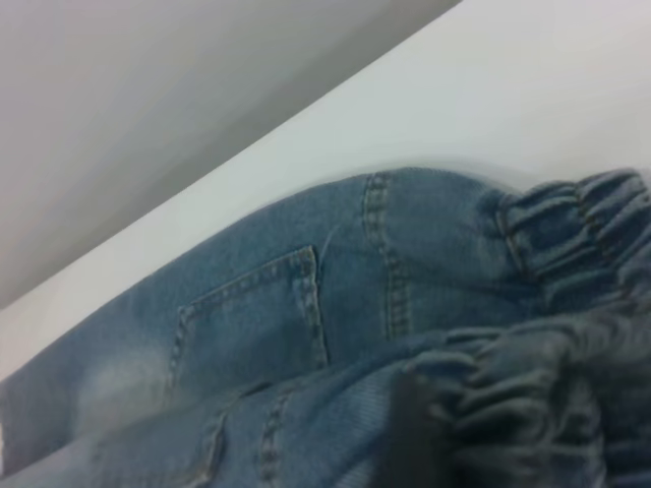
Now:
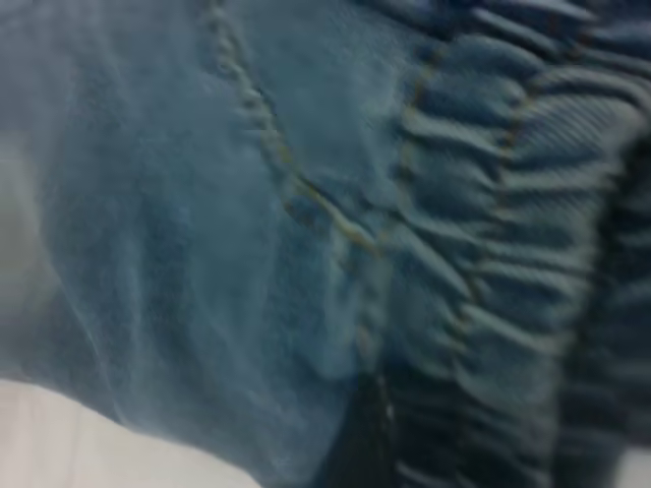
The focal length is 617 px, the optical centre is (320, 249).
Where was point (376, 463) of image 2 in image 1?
on the gripper
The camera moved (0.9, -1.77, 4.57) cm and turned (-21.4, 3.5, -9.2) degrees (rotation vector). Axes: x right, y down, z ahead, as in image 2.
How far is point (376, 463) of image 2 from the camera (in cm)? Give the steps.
Match in image 1: it moves with the camera, so can't triangulate
Estimated depth ≈ 9.1 cm
